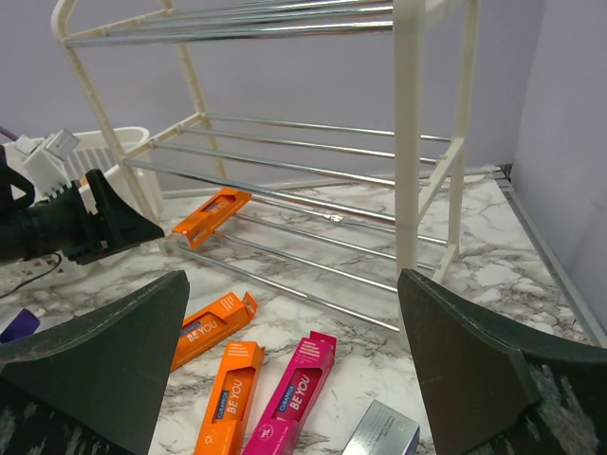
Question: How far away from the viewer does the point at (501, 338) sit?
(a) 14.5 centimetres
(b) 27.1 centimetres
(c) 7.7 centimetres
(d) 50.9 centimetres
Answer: c

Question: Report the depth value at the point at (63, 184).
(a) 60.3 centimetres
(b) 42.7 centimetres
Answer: b

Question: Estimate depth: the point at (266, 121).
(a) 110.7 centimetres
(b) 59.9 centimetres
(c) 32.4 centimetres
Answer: b

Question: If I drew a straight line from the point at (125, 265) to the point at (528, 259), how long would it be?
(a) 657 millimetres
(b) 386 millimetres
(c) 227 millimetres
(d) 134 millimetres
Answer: a

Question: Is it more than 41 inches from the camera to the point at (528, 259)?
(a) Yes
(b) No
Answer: b

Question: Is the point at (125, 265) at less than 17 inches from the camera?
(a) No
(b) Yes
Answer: a

